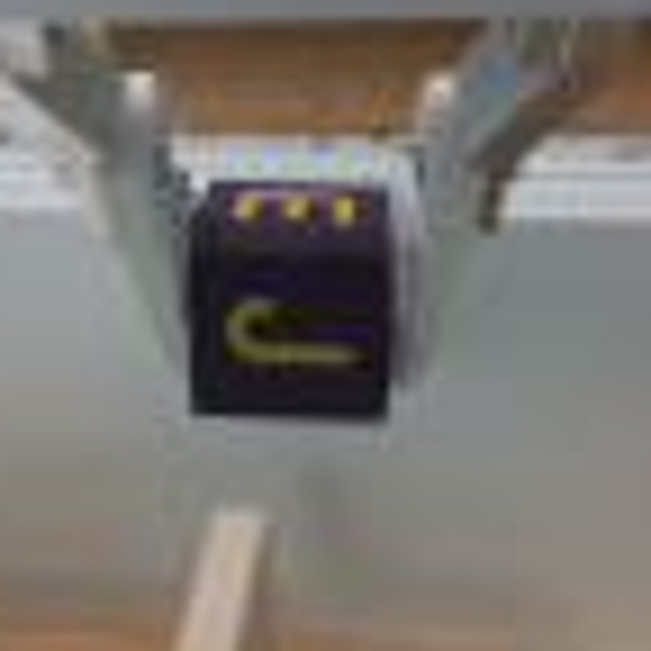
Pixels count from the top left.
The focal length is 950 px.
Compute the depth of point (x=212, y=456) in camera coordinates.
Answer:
37.1 centimetres.
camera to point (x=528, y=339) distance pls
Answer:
31.9 centimetres.
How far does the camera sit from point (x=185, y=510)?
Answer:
39.3 centimetres.
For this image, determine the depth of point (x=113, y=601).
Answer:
43.7 centimetres.
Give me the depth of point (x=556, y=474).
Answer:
35.6 centimetres.
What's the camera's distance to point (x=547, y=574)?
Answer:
39.1 centimetres.
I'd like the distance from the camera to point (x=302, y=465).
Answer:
36.8 centimetres.
